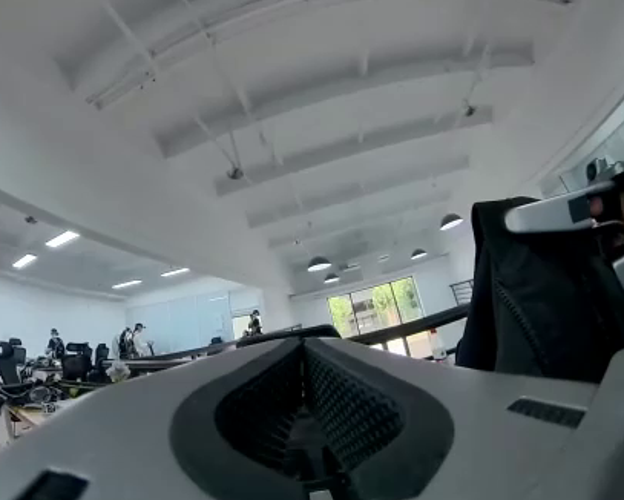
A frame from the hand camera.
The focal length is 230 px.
1. Let me know the depth of point <414, 46>. Answer in m.
1.99 metres
2. So how far is point <318, 264> from point <88, 322> in m?
6.50 metres
3. Pick the farther one: point <88, 322> or point <313, 103>.
point <88, 322>
